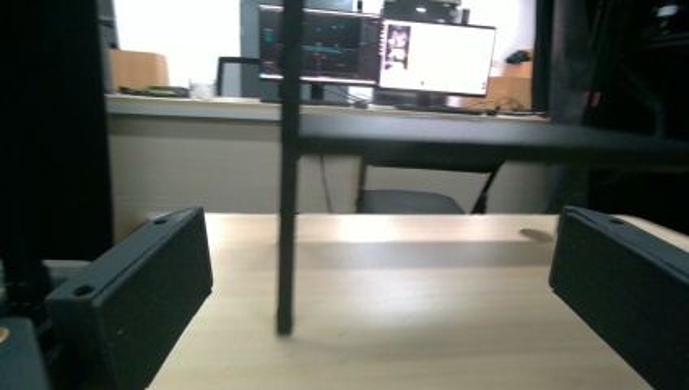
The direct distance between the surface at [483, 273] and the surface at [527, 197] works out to 1.49 m.
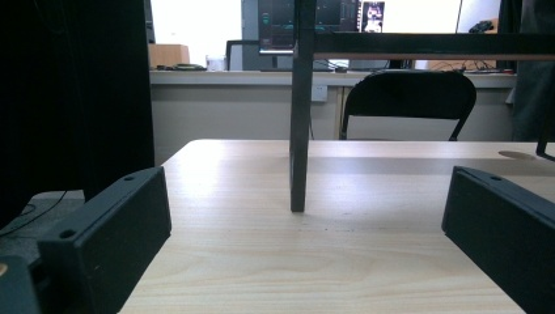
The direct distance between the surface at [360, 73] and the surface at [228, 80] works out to 0.69 m.
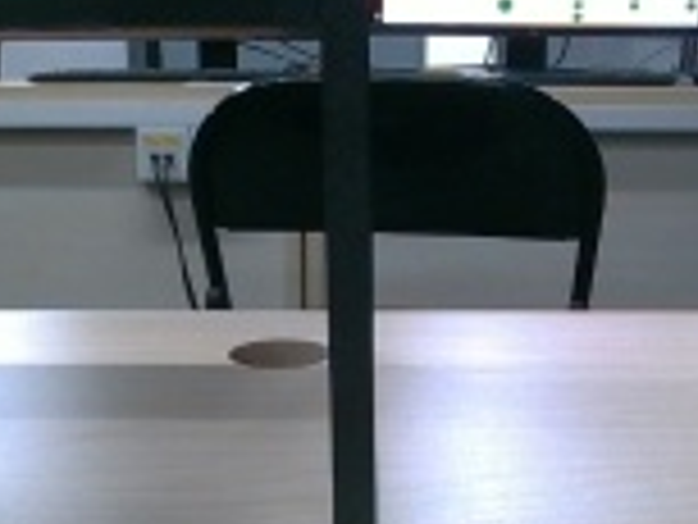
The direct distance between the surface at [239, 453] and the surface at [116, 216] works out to 1.26 m.
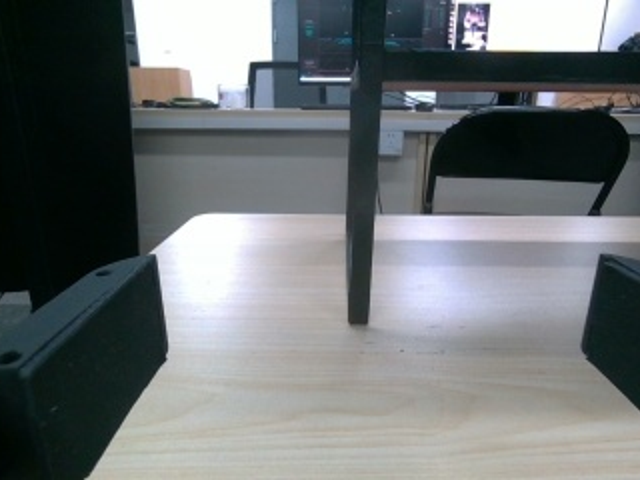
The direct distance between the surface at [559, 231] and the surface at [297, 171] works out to 1.13 m.
